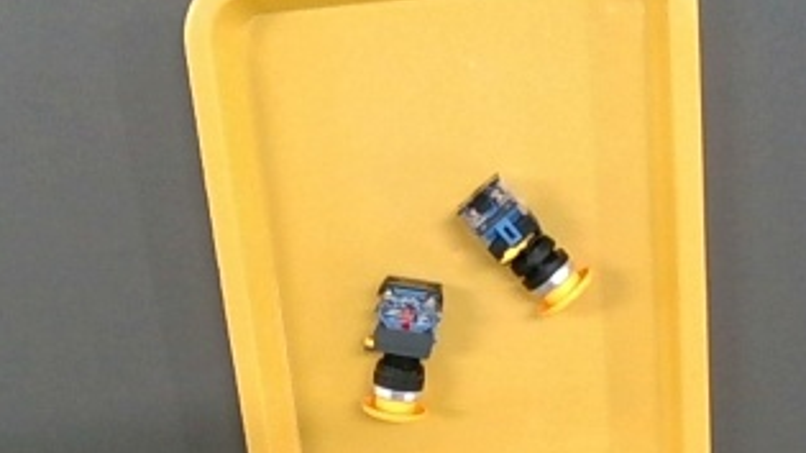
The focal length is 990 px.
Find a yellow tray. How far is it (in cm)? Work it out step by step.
Position in the image: (367, 83)
Edge pixels: (221, 269), (703, 221)
Span in the image = sqrt((703 - 221)**2 + (269 - 221)**2) = 484 px
Actual span ~ 26.5 cm
Distance = focal length * actual span / span in the image = 990 * 26.5 / 484 = 54.2 cm
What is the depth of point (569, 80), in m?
0.54
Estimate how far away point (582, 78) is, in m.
0.54
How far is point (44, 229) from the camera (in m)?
0.58
